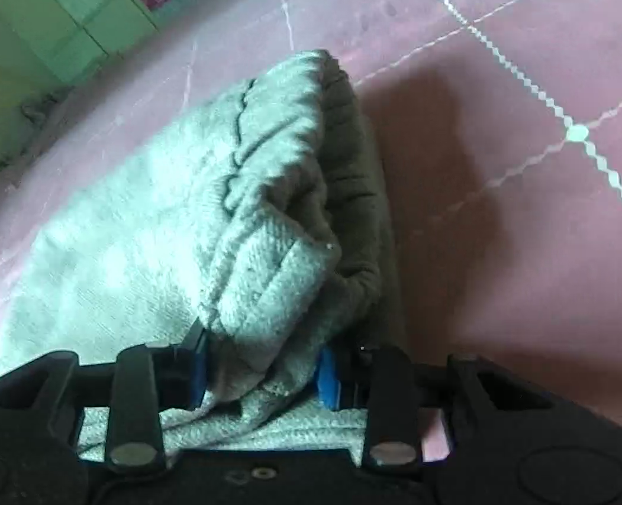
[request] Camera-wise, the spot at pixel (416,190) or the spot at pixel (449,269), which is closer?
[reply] spot at pixel (449,269)
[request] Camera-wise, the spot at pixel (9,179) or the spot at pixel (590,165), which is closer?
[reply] spot at pixel (590,165)
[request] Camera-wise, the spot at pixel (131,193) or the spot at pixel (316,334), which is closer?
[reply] spot at pixel (316,334)
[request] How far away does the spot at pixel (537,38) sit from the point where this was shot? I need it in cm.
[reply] 20.7
